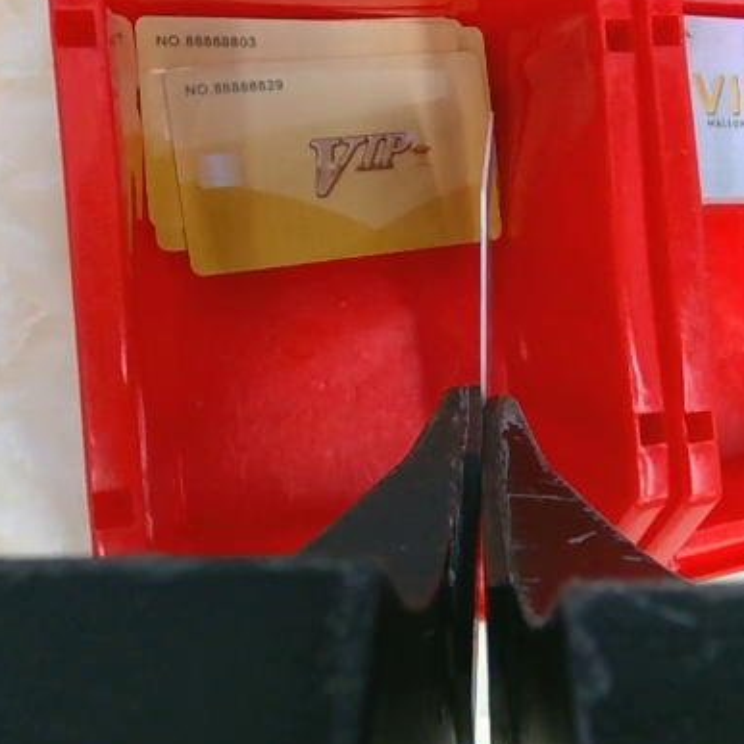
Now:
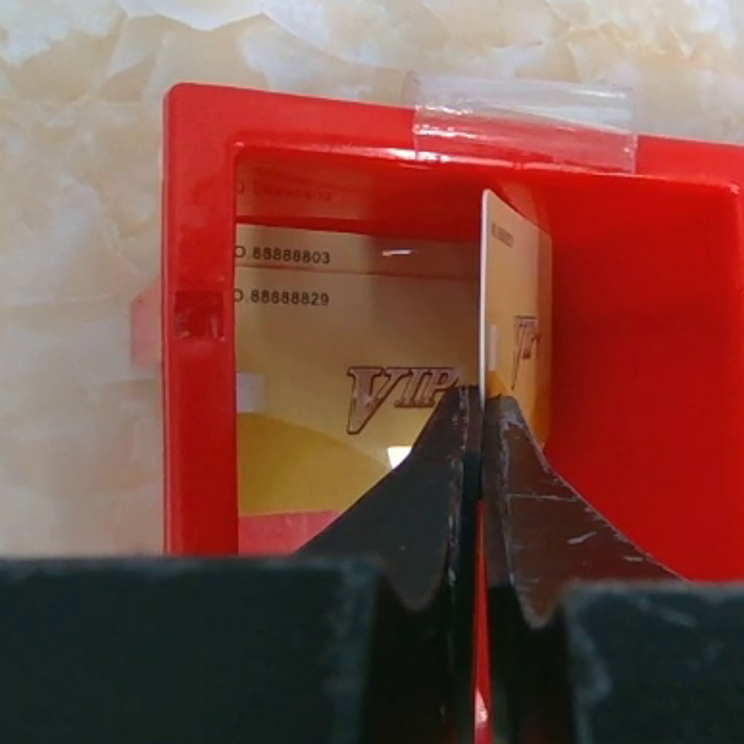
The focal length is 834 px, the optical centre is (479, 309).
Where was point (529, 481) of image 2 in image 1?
on the gripper
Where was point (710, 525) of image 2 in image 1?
[585, 243]
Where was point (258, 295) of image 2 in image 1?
[201, 62]
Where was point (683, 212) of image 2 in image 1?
out of view
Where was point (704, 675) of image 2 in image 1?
on the gripper
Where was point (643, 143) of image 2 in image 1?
out of view
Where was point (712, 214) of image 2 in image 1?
out of view
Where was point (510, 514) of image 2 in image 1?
on the gripper
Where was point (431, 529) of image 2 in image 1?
on the gripper
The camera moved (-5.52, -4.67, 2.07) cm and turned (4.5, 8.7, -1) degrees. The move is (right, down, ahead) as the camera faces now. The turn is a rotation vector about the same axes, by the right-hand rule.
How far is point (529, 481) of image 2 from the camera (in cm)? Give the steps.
Same point in image 1: it moves with the camera, so can't triangulate
Depth ~ 9.9 cm
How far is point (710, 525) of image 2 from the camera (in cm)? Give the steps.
Same point in image 1: (585, 243)
Lens distortion: small
With the camera's turn undone = (585, 243) rotated by (-4.5, -8.7, 1) degrees = (458, 310)
Shift in x = 458 - 710 = -252 px
Pixels from centre = 458 - 479 = -21 px
Depth = (focal length * move right - pixels from centre * move ahead) / shift = (834 * (-5.52) - (-21) * 2.07) / (-252) = (-4603.68 - (-43.47)) / (-252) = -4560.21 / (-252) = 18.1 cm
